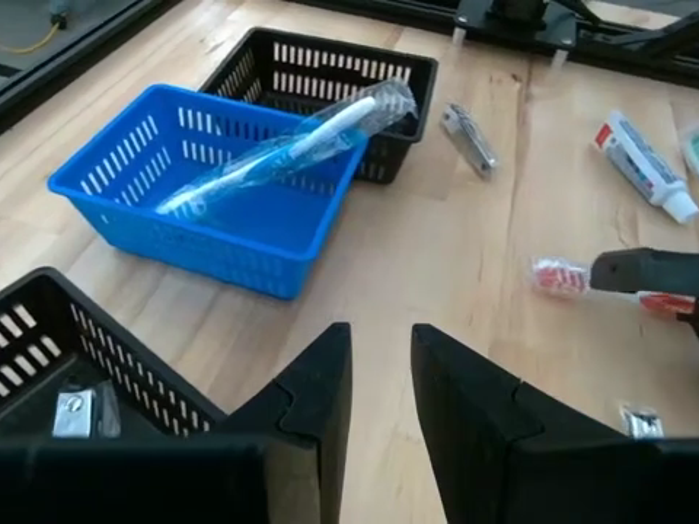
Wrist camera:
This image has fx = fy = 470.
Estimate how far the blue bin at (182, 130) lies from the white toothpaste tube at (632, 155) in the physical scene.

about 13.4 inches

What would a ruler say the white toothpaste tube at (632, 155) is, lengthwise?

about 3.9 inches

